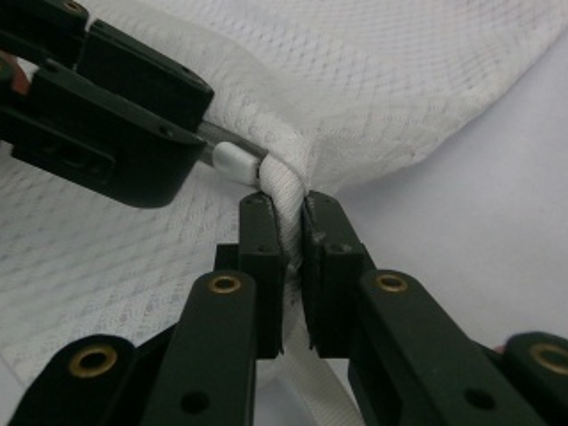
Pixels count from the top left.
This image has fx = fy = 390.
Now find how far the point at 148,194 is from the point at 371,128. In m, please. 0.08
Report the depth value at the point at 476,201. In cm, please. 15
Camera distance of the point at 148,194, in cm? 9
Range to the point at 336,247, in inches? 3
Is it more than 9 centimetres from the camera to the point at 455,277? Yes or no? yes
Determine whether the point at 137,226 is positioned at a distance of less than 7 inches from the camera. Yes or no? yes
